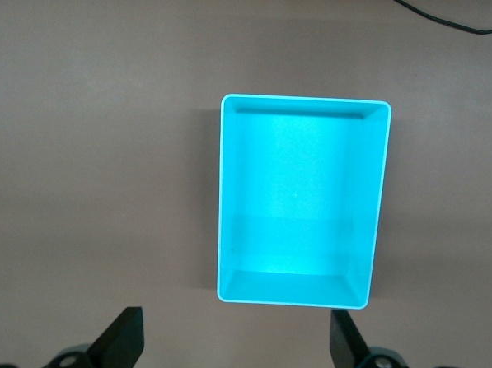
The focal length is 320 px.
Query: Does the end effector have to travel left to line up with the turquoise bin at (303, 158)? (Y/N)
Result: N.
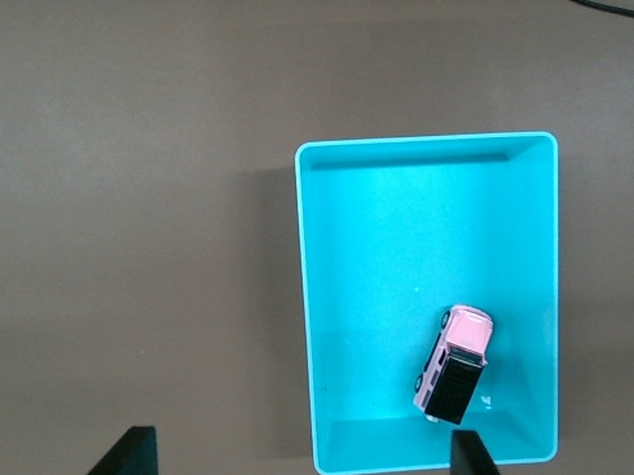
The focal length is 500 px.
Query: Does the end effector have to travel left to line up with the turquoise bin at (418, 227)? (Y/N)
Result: N.
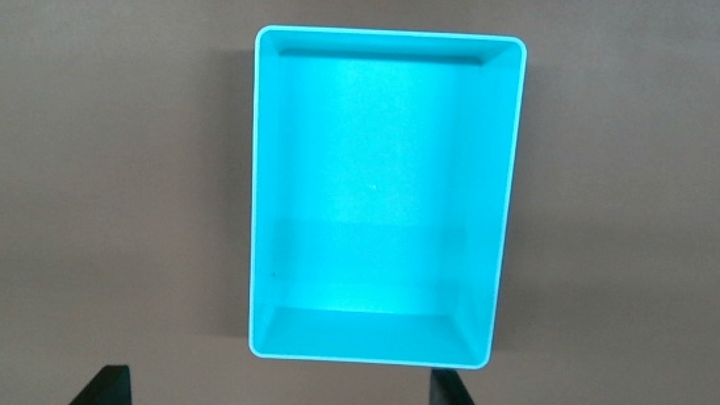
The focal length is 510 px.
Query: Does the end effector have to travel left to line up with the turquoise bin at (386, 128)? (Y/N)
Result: N.
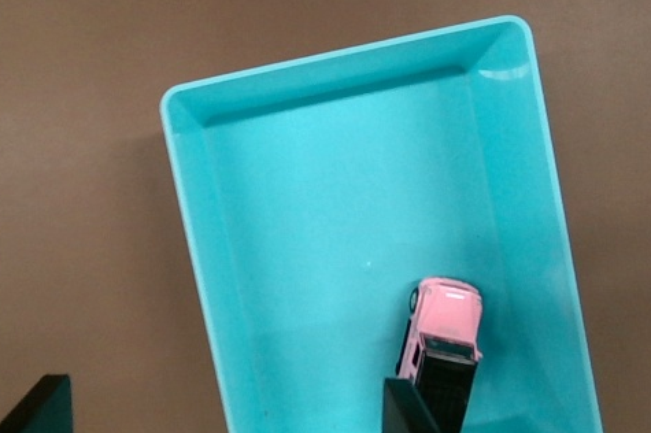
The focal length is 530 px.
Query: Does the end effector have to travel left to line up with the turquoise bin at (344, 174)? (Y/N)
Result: N.
